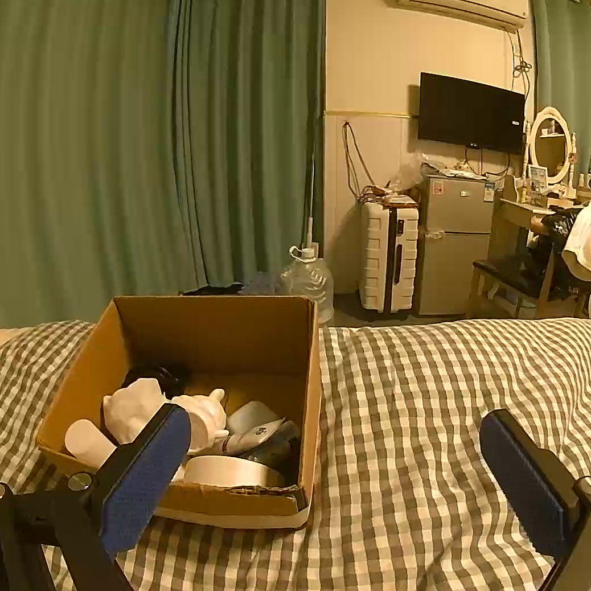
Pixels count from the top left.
Printing this photo line by line beginning at the top, would the tape roll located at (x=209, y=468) start printing later than the white bottle located at (x=307, y=278)?
Answer: yes
Assuming they are the same real size, which would fill more of this camera's frame, the white bottle located at (x=307, y=278) or the tape roll?
Answer: the tape roll
